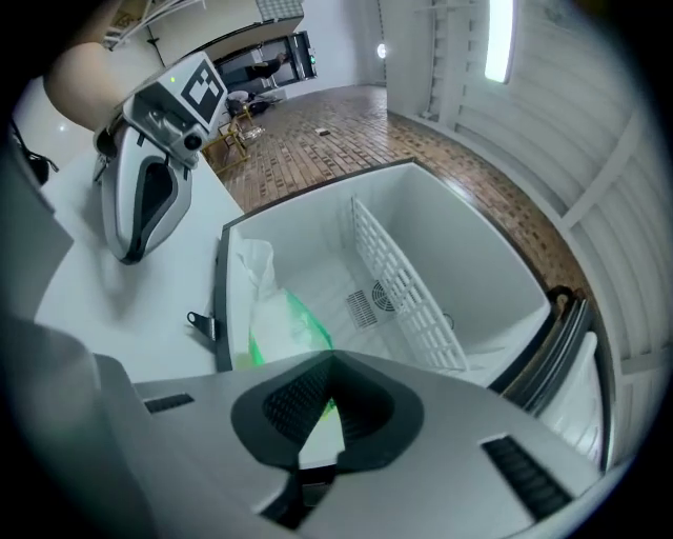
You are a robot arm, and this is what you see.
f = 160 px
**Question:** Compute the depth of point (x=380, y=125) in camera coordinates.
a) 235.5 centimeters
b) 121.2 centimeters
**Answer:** b

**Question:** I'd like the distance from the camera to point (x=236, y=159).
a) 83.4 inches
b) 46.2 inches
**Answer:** b

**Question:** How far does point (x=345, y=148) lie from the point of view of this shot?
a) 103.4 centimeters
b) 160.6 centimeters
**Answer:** a

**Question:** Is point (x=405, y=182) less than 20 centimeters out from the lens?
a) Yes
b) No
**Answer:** b

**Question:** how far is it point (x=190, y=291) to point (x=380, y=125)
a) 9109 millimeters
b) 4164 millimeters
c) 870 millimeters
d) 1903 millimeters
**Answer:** d

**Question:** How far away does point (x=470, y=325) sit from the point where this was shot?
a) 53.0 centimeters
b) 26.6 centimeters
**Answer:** b

